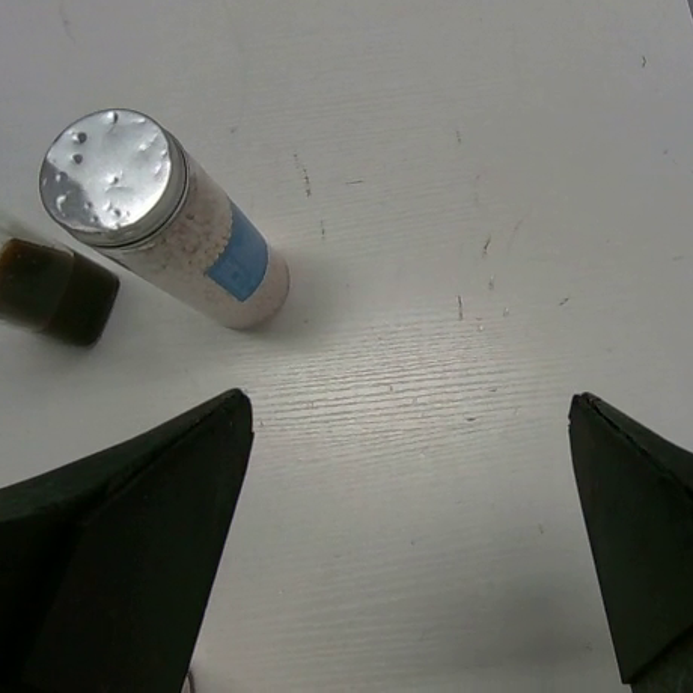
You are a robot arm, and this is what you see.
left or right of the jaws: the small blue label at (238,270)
Left.
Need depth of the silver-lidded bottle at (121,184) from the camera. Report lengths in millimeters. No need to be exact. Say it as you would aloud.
Two hundred thirty-four millimetres.
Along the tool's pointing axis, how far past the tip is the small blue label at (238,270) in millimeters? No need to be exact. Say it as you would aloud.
One hundred thirty-nine millimetres.
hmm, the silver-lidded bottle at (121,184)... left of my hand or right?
Left.
